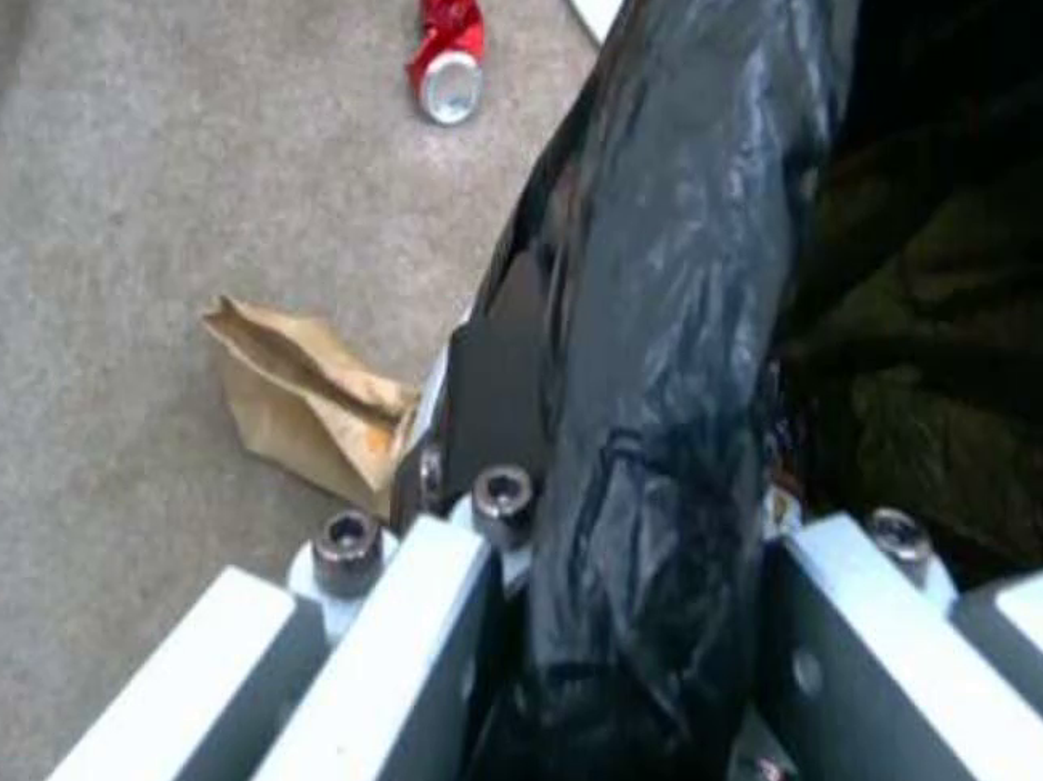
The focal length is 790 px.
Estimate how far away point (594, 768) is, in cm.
8.0
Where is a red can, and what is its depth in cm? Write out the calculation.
Pixel: (445, 40)
Opposite edges: (418, 42), (485, 49)
Size in pixels = sqrt((485 - 418)^2 + (49 - 42)^2) = 67 px
Real size ≈ 6.0 cm
Distance from the camera = focal length * real size / size in pixels = 790 * 6.0 / 67 = 70.7 cm
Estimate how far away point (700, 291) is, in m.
0.077
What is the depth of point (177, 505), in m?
0.514
